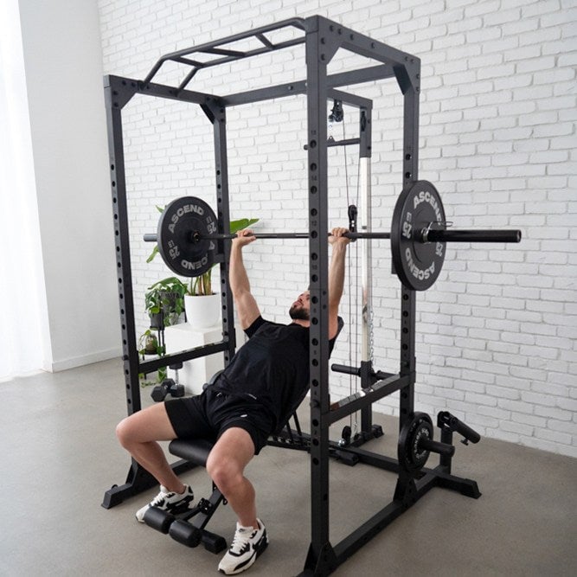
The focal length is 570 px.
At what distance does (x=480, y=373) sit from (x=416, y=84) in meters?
1.72

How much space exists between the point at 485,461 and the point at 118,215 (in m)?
2.24

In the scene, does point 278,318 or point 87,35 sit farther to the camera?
point 87,35

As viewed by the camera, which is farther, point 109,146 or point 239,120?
point 239,120

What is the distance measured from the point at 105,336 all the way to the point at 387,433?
10.1 ft

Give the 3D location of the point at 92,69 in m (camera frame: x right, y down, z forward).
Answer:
(-1.79, -2.01, 5.18)

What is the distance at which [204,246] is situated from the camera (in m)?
3.03

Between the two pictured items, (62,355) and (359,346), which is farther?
(62,355)

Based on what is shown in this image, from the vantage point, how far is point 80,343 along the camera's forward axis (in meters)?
5.17

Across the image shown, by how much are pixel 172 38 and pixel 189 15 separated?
265mm

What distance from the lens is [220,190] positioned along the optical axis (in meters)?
3.12

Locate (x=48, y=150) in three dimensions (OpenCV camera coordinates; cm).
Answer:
(-205, -118, 484)

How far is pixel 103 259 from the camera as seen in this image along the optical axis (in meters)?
5.33

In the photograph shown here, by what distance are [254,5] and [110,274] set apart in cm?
274

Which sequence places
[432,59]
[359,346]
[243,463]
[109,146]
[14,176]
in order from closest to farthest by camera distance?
[243,463] < [109,146] < [432,59] < [359,346] < [14,176]

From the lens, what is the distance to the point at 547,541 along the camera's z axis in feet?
7.44

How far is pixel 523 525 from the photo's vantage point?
2385 millimetres

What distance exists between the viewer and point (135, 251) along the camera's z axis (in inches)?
213

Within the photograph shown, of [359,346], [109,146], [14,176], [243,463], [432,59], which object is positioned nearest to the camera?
[243,463]

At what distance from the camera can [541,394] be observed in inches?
120

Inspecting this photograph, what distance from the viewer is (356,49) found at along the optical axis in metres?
2.03

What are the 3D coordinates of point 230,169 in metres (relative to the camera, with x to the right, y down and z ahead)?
(-0.45, -0.92, 4.39)

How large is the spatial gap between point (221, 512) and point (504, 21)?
2.82 m
